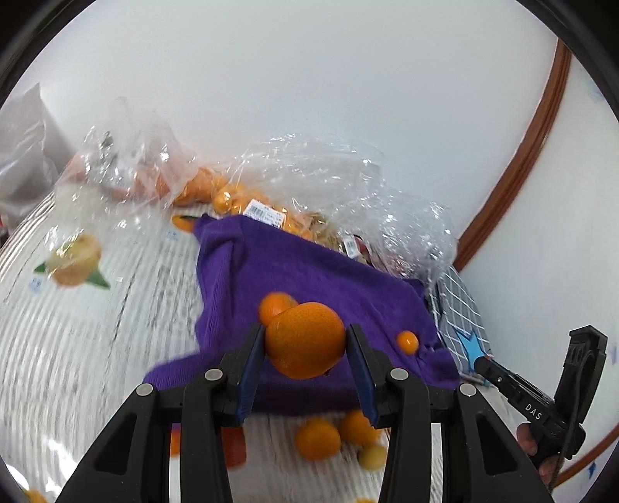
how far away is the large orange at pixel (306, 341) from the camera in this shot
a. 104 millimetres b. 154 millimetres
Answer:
a.
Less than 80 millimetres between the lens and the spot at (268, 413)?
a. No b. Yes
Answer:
a.
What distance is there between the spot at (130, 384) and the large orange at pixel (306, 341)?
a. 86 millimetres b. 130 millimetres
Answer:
b.
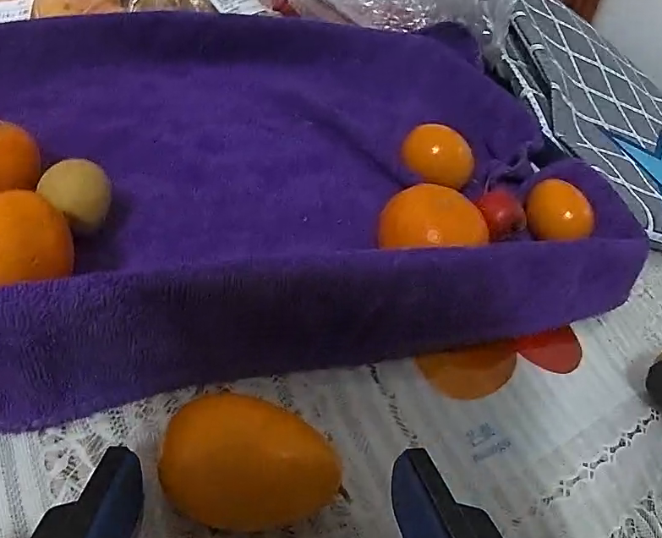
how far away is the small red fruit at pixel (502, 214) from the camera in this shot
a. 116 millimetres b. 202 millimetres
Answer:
b.
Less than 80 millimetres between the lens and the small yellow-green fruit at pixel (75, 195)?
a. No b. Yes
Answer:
a.
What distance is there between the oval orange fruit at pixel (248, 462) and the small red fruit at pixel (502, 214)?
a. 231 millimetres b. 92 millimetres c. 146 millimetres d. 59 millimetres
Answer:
c.
